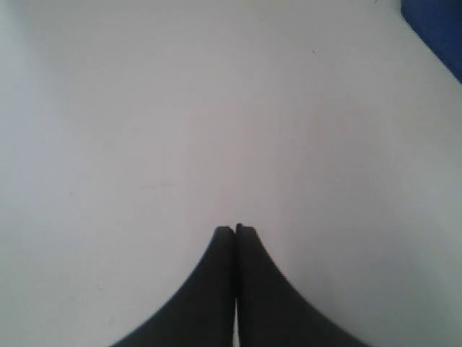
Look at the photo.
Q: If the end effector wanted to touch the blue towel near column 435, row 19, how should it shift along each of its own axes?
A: right by 22.5 centimetres, then up by 7.5 centimetres, then forward by 32.2 centimetres
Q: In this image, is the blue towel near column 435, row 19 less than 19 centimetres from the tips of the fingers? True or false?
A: false
